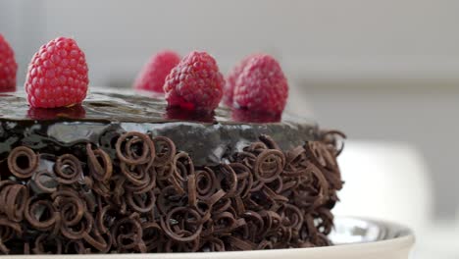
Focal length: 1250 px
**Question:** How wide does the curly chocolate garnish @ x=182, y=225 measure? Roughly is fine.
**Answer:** Width-wise, the curly chocolate garnish @ x=182, y=225 comes in at 13 millimetres.

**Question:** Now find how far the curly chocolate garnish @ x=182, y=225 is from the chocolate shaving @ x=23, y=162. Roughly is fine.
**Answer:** The segment joining the chocolate shaving @ x=23, y=162 and the curly chocolate garnish @ x=182, y=225 has a length of 54 millimetres.

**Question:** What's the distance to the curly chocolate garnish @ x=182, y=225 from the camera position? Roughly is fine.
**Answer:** The z-distance from the camera to the curly chocolate garnish @ x=182, y=225 is 387 millimetres.

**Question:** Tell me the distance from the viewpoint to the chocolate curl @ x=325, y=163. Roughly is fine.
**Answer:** The camera is separated from the chocolate curl @ x=325, y=163 by 444 millimetres.

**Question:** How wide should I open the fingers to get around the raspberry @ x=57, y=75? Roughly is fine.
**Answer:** The breadth of the raspberry @ x=57, y=75 is about 19 millimetres.

